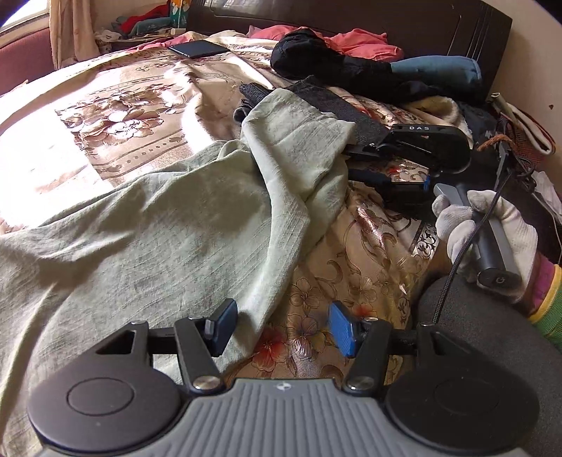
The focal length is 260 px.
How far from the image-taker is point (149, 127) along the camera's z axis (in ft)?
0.962

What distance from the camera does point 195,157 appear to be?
0.788ft

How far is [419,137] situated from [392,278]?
0.142 meters

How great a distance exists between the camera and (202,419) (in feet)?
0.151

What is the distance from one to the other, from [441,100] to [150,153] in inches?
27.76

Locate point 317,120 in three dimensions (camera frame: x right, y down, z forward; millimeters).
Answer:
(38, -132, 258)

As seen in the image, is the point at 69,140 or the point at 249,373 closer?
the point at 249,373

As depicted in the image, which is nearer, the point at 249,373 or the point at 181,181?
the point at 249,373

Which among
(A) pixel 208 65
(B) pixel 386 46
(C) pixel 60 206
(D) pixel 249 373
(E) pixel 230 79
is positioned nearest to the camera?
(D) pixel 249 373

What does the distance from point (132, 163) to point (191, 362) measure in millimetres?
244

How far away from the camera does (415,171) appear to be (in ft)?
1.167

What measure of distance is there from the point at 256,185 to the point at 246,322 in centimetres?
12.5

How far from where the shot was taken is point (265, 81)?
0.467m

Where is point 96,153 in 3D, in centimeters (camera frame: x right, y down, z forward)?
(-21.6, -10.5, 23.6)

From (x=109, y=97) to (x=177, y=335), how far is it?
1.650 feet

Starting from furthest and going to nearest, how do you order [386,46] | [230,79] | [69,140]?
[386,46] > [230,79] > [69,140]

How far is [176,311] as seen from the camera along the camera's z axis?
0.494 feet

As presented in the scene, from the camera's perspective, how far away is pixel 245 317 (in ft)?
0.503

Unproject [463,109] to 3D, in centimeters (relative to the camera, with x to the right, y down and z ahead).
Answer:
(50.9, -37.6, 52.9)

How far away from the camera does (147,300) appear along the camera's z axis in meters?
0.150

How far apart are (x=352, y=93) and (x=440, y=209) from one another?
45.2cm

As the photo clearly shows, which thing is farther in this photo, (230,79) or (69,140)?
(230,79)

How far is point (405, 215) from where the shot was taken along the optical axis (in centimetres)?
27.7
